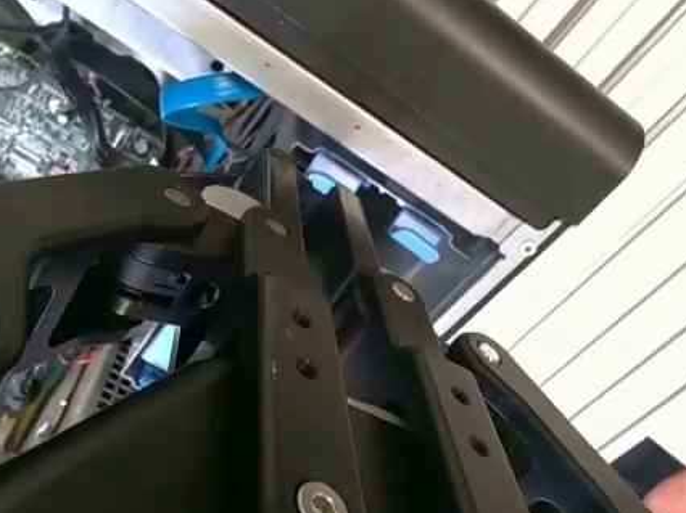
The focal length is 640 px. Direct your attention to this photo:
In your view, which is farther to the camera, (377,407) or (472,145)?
(472,145)

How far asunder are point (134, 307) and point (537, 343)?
35.4 centimetres

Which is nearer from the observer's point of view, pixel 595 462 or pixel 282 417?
pixel 282 417

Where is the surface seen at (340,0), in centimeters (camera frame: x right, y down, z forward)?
(-0.1, -6.0, 14.7)

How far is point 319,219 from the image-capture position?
0.151m

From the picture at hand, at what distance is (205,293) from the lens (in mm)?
110

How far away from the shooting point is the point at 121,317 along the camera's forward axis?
10.4 cm

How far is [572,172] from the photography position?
0.173 metres

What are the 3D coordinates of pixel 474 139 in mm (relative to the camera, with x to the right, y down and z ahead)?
(33, -30, 166)

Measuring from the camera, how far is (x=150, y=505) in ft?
0.212

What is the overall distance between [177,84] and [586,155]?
4.35 inches

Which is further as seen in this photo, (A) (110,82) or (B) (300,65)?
(A) (110,82)

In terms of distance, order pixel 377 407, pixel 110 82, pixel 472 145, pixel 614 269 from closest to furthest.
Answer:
pixel 377 407 < pixel 472 145 < pixel 110 82 < pixel 614 269

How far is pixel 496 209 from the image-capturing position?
0.179 metres

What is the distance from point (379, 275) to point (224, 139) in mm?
122

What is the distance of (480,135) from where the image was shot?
0.544ft

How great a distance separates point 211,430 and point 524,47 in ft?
0.416

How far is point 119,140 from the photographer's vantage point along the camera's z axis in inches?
12.65

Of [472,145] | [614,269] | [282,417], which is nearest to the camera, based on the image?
[282,417]

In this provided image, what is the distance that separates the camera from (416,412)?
94 millimetres

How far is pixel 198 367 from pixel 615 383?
41.0 cm

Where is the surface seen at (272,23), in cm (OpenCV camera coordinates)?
(-1.7, -5.6, 14.9)
